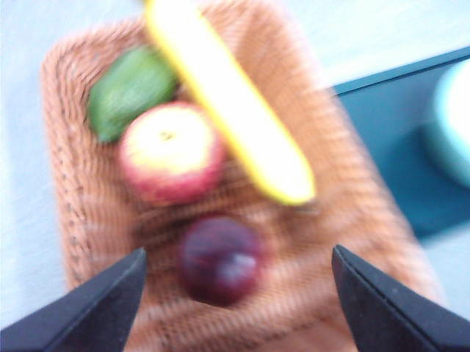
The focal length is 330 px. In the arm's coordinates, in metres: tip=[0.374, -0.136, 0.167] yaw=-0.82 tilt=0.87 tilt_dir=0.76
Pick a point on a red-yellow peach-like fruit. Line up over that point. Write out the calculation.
Red-yellow peach-like fruit: pixel (170, 150)
Spot straight below the gripper: (245, 296)
Gap right in the picture ≈ -0.045 m
Gap up in the picture ≈ 0.082 m
Picture right, in the arm's axes = (cos(yaw), sin(yaw)) = (cos(-0.82), sin(-0.82)) = (0.682, -0.731)
Picture up, in the arm's axes = (-sin(yaw), cos(yaw)) = (0.731, 0.682)
Move = gap right × picture right + gap up × picture up = -0.045 × (0.682, -0.731) + 0.082 × (0.731, 0.682) = (0.029, 0.089) m
Target = tip + move = (0.374, -0.136) + (0.029, 0.089) = (0.403, -0.047) m
Distance to move = √(0.029² + 0.089²) = 0.094 m
Already lined up (within 0.02 m)? 0.094 ≥ 0.02, so no
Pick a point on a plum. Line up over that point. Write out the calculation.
Plum: pixel (220, 260)
Spot straight below the gripper: (245, 296)
Gap right in the picture ≈ -0.013 m
Gap up in the picture ≈ 0.017 m
Picture right, in the arm's axes = (cos(yaw), sin(yaw)) = (cos(-0.82), sin(-0.82)) = (0.682, -0.731)
Picture up, in the arm's axes = (-sin(yaw), cos(yaw)) = (0.731, 0.682)
Move = gap right × picture right + gap up × picture up = -0.013 × (0.682, -0.731) + 0.017 × (0.731, 0.682) = (0.004, 0.021) m
Target = tip + move = (0.374, -0.136) + (0.004, 0.021) = (0.378, -0.115) m
Distance to move = √(0.004² + 0.021²) = 0.021 m
Already lined up (within 0.02 m)? 0.021 ≥ 0.02, so no
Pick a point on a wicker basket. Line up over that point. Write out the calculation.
Wicker basket: pixel (81, 220)
Spot straight below the gripper: (245, 296)
Gap right in the picture ≈ -0.101 m
Gap up in the picture ≈ 0.043 m
Picture right, in the arm's axes = (cos(yaw), sin(yaw)) = (cos(-0.82), sin(-0.82)) = (0.682, -0.731)
Picture up, in the arm's axes = (-sin(yaw), cos(yaw)) = (0.731, 0.682)
Move = gap right × picture right + gap up × picture up = -0.101 × (0.682, -0.731) + 0.043 × (0.731, 0.682) = (-0.037, 0.103) m
Target = tip + move = (0.374, -0.136) + (-0.037, 0.103) = (0.337, -0.033) m
Distance to move = √((-0.037)² + 0.103²) = 0.109 m
Already lined up (within 0.02 m)? 0.109 ≥ 0.02, so no
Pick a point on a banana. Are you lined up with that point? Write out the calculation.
Banana: pixel (228, 110)
Spot straight below the gripper: (245, 296)
Gap right in the picture ≈ -0.011 m
Gap up in the picture ≈ 0.128 m
Picture right, in the arm's axes = (cos(yaw), sin(yaw)) = (cos(-0.82), sin(-0.82)) = (0.682, -0.731)
Picture up, in the arm's axes = (-sin(yaw), cos(yaw)) = (0.731, 0.682)
Move = gap right × picture right + gap up × picture up = -0.011 × (0.682, -0.731) + 0.128 × (0.731, 0.682) = (0.086, 0.095) m
Target = tip + move = (0.374, -0.136) + (0.086, 0.095) = (0.460, -0.041) m
Distance to move = √(0.086² + 0.095²) = 0.128 m
Lined up (within 0.02 m)? 0.128 ≥ 0.02, so no
